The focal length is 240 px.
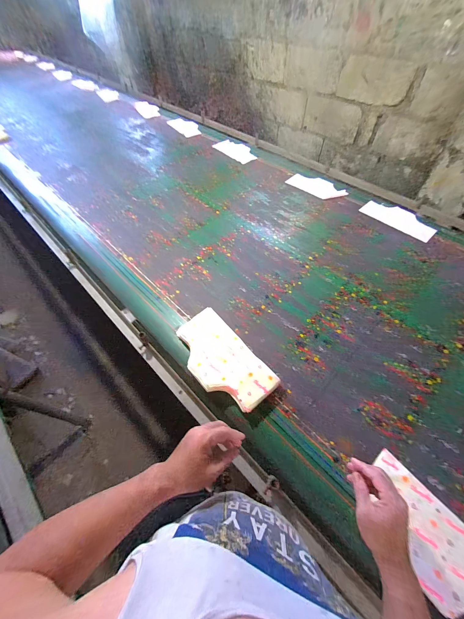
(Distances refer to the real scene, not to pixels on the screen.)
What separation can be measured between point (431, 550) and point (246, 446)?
0.402 metres

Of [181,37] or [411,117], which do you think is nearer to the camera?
[411,117]

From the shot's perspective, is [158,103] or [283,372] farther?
[158,103]

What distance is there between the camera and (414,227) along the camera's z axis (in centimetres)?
103.2

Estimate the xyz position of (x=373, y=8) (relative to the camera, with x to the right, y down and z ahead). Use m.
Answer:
(0.662, -1.411, 1.124)

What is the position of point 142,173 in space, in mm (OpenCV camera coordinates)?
(-481, -735, 1294)

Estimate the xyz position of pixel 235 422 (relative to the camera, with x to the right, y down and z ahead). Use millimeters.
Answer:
(10, 299, 636)

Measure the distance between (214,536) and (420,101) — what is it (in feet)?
6.181

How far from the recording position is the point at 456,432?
596mm

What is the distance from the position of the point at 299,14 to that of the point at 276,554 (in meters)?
2.216

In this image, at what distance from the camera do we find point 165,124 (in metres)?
1.619

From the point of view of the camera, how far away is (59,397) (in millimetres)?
1505

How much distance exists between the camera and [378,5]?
110.8 centimetres

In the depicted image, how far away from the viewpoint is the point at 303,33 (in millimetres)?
1362

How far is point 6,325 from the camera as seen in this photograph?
172.0 cm

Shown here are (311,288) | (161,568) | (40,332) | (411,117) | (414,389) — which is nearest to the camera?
(161,568)

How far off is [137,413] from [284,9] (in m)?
2.489

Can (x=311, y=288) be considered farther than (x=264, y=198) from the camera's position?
No

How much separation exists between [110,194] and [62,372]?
1.201 m

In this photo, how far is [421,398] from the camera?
63.9 cm

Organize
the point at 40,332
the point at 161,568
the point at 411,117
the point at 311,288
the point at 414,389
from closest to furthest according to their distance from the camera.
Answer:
the point at 161,568 → the point at 414,389 → the point at 311,288 → the point at 411,117 → the point at 40,332

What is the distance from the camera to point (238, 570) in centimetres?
24.9

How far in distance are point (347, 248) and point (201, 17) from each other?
2.036 meters
